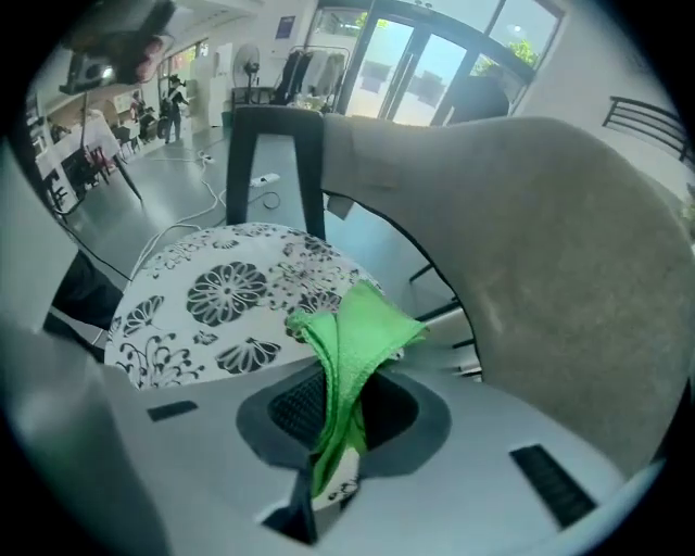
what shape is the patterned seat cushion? It's roughly round, with a curved outer edge.
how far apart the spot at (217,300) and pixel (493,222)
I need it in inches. 13.3 inches
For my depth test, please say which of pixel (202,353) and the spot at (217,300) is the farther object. the spot at (217,300)
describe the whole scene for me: A gripper holds a green cloth above a chair with a black-and-white floral seat and a grey back. Behind it is a bright room with cables on the floor, a standing fan, a clothes rack and glass doors. A person stands in the background on the left.
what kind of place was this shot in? A bright indoor room, like a workshop or studio
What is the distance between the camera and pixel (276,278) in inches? 8.6 inches
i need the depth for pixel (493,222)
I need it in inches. 5.4 inches
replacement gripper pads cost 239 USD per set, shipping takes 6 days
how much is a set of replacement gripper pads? A set costs 239 USD.
